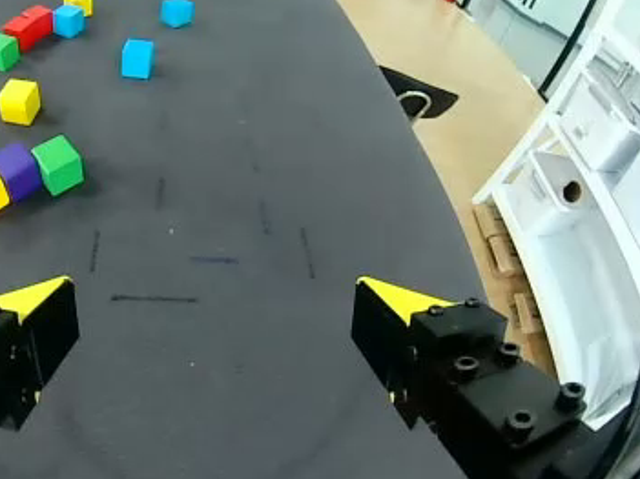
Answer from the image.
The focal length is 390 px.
lens-to-point at (212,61) distance = 40cm
depth diff the point at (453,37) - the point at (157,106) = 266cm
the point at (258,385) depth from viewpoint = 24cm
distance the point at (354,226) to the point at (212,61) = 26cm
camera proximity the point at (391,408) vs the point at (354,226) = The point at (391,408)
point-to-point distance the point at (309,374)–the point at (391,408) = 7cm
sensor-to-point at (309,374) distance = 26cm
